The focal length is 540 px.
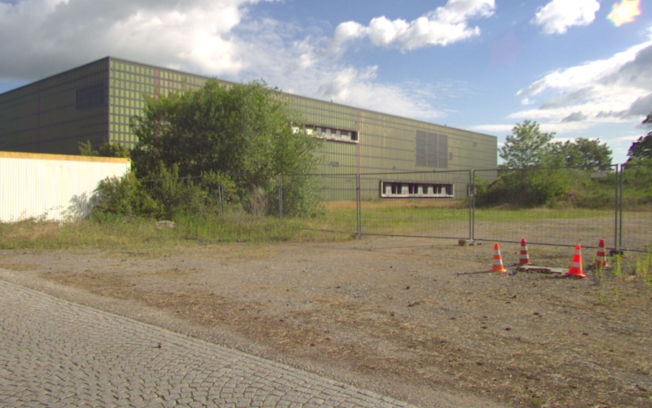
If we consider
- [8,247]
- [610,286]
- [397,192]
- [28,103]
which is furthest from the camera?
[397,192]

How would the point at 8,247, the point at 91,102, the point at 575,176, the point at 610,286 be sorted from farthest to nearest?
the point at 575,176 → the point at 91,102 → the point at 8,247 → the point at 610,286

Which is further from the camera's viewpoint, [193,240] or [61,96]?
[61,96]

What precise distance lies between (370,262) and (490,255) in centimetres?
275

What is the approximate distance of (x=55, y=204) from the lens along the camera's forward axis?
18320 millimetres

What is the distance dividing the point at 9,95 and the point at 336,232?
41.1m

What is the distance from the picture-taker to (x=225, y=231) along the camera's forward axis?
17.2m

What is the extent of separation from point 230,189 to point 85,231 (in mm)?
5786

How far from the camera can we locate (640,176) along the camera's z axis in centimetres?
5969

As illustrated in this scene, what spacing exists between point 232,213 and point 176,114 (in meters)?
9.25

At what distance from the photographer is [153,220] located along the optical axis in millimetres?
19283

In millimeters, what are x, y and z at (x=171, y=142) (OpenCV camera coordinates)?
(-7290, -2831, 24663)

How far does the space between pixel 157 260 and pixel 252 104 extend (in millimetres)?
13600

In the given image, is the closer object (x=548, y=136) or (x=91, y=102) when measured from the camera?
(x=91, y=102)

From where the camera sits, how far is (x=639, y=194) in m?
52.2

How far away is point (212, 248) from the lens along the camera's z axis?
13670 mm

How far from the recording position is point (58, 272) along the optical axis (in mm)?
9414

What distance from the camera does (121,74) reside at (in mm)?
35385

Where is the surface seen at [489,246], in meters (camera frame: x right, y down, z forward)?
(4.05, 1.03, 13.93)

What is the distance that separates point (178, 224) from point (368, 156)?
4212 centimetres

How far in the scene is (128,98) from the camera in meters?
35.8

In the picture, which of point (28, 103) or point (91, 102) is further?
point (28, 103)

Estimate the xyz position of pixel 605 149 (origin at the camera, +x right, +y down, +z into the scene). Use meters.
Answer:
(36.15, -6.99, 73.52)
